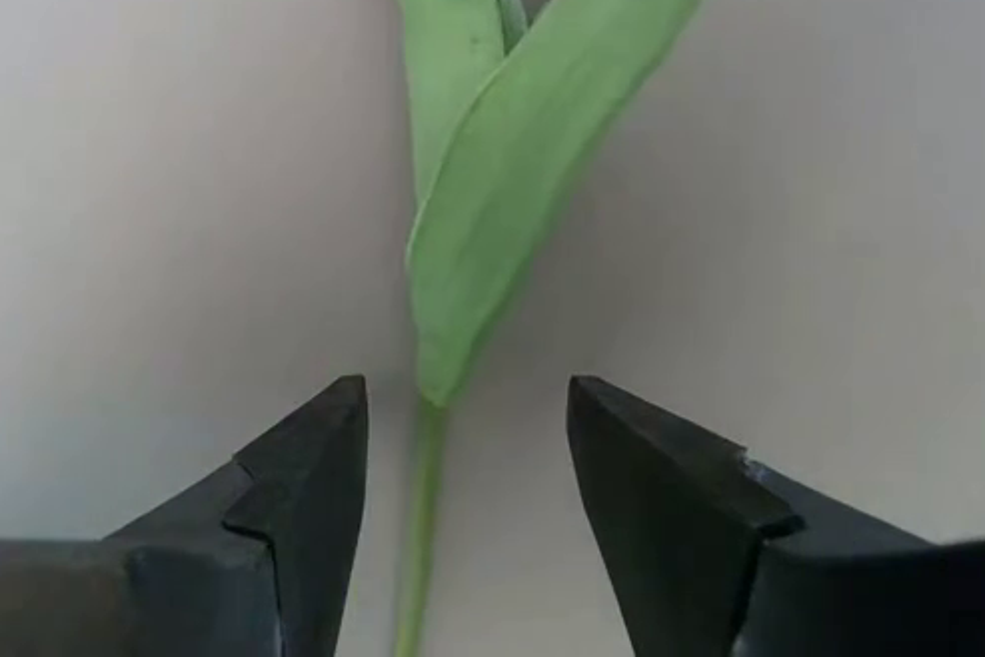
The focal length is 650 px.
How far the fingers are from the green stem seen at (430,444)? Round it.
2 centimeters
